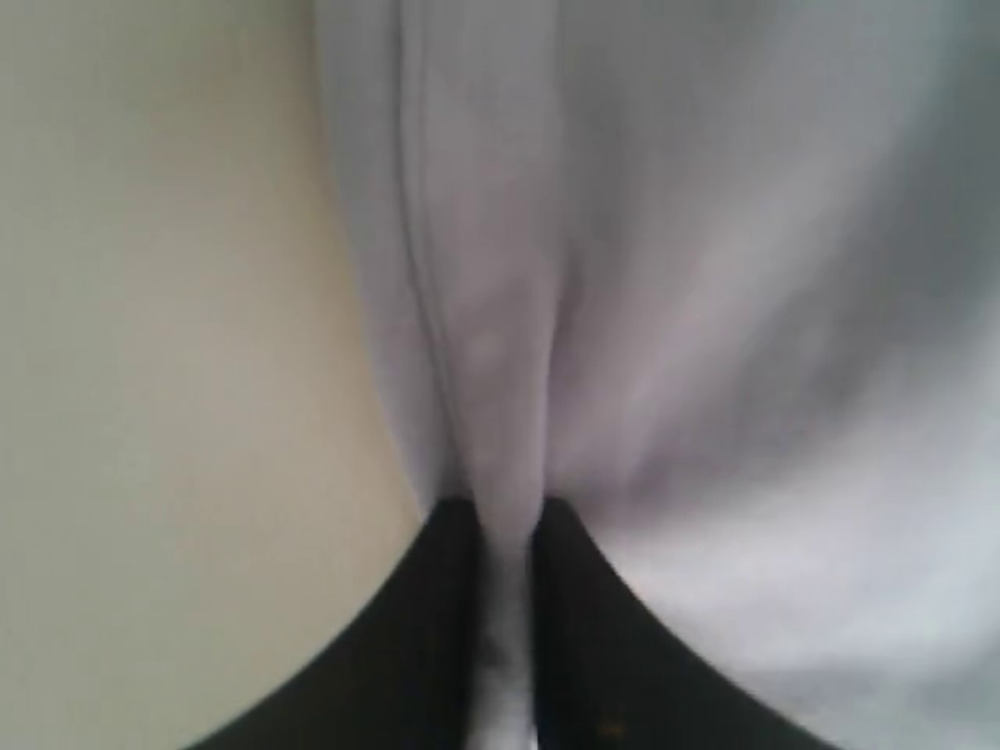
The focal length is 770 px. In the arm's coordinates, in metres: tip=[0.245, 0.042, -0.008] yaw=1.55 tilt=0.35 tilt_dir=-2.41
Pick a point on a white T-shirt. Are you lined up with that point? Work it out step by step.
White T-shirt: pixel (500, 407)
Going straight down, the gripper lands at: (507, 561)
Error right in the image ≈ -0.001 m
Error up in the image ≈ 0.025 m
Image right, in the arm's axes = (cos(yaw), sin(yaw)) = (cos(1.55), sin(1.55)) = (0.021, 1.000)
Image up, in the arm's axes = (-sin(yaw), cos(yaw)) = (-1.000, 0.021)
Move = error right × image right + error up × image up = -0.001 × (0.021, 1.000) + 0.025 × (-1.000, 0.021) = (-0.025, 0.000) m
New position = tip + move = (0.245, 0.042) + (-0.025, 0.000) = (0.220, 0.042) m
Length of the move = √((-0.025)² + 0.000²) = 0.025 m
Lined up (within 0.02 m)? 0.025 ≥ 0.02, so no
